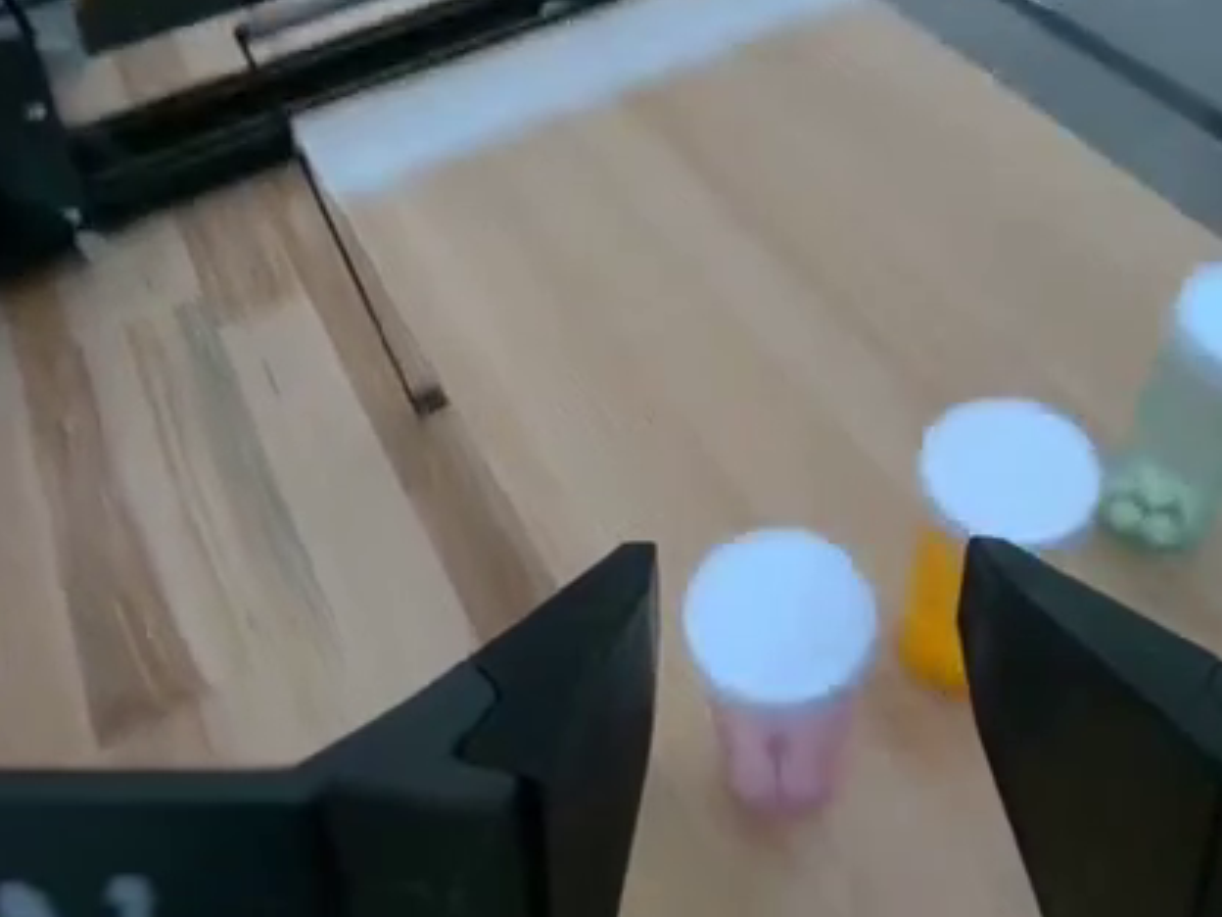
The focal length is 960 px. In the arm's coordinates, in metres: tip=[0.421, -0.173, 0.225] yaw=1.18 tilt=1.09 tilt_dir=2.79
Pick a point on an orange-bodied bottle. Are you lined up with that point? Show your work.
Orange-bodied bottle: at (1006, 468)
Where the gripper would land if lowered vertically: (816, 660)
Offset right in the image ≈ 0.031 m
Offset up in the image ≈ 0.031 m
Image right, in the arm's axes = (cos(yaw), sin(yaw)) = (cos(1.18), sin(1.18)) = (0.381, 0.925)
Image up, in the arm's axes = (-sin(yaw), cos(yaw)) = (-0.925, 0.381)
Move = offset right · image right + offset up · image up = 0.031 · (0.381, 0.925) + 0.031 · (-0.925, 0.381) = (-0.017, 0.040) m
Goal = tip + move = (0.421, -0.173) + (-0.017, 0.040) = (0.404, -0.133) m
Length of the move = √((-0.017)² + 0.040²) = 0.043 m
Lined up (within 0.02 m)? 0.043 ≥ 0.02, so no
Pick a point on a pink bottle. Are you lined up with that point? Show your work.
Pink bottle: at (779, 656)
Where the gripper would land if lowered vertically: (816, 660)
Offset right in the image ≈ -0.004 m
Offset up in the image ≈ 0.000 m
Image right, in the arm's axes = (cos(yaw), sin(yaw)) = (cos(1.18), sin(1.18)) = (0.381, 0.925)
Image up, in the arm's axes = (-sin(yaw), cos(yaw)) = (-0.925, 0.381)
Move = offset right · image right + offset up · image up = -0.004 · (0.381, 0.925) + 0.000 · (-0.925, 0.381) = (-0.002, -0.004) m
Goal = tip + move = (0.421, -0.173) + (-0.002, -0.004) = (0.419, -0.177) m
Length of the move = √((-0.002)² + (-0.004)²) = 0.004 m
Lined up (within 0.02 m)? 0.004 < 0.02, so yes
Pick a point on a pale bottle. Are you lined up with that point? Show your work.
Pale bottle: at (1214, 415)
Where the gripper would land if lowered vertically: (816, 660)
Offset right in the image ≈ 0.073 m
Offset up in the image ≈ 0.052 m
Image right, in the arm's axes = (cos(yaw), sin(yaw)) = (cos(1.18), sin(1.18)) = (0.381, 0.925)
Image up, in the arm's axes = (-sin(yaw), cos(yaw)) = (-0.925, 0.381)
Move = offset right · image right + offset up · image up = 0.073 · (0.381, 0.925) + 0.052 · (-0.925, 0.381) = (-0.020, 0.087) m
Goal = tip + move = (0.421, -0.173) + (-0.020, 0.087) = (0.401, -0.086) m
Length of the move = √((-0.020)² + 0.087²) = 0.089 m
Lined up (within 0.02 m)? 0.089 ≥ 0.02, so no
